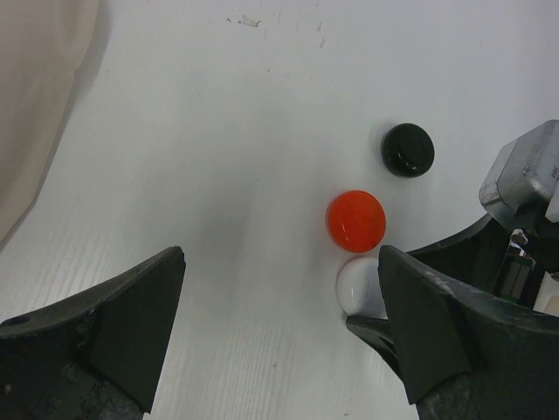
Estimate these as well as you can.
How far is it, along the gripper's heading, from the fingertips to the red disc at pixel (355, 219)? -> 7.8 cm.
How big is the sideways gap from the hand to the red disc at pixel (355, 219), and which way? -> For the red disc at pixel (355, 219): 5.7 cm right.
